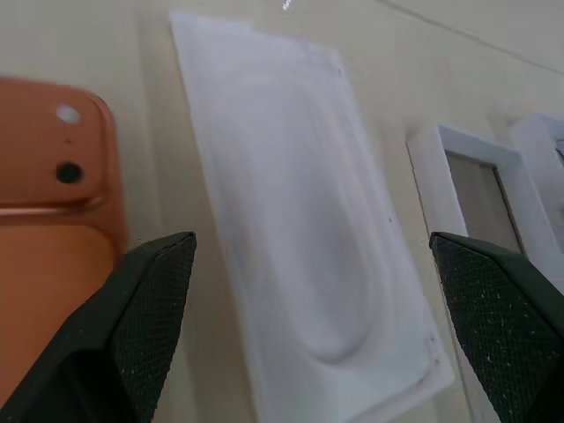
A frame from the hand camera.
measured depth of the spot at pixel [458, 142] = 22.2 cm
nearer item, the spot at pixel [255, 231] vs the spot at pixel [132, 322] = the spot at pixel [132, 322]
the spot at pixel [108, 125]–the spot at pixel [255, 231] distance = 6.2 cm
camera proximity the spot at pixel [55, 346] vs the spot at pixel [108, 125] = the spot at pixel [55, 346]
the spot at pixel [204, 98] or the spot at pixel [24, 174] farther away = the spot at pixel [204, 98]
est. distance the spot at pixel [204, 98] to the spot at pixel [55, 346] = 11.4 cm
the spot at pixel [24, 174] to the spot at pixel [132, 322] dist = 5.6 cm
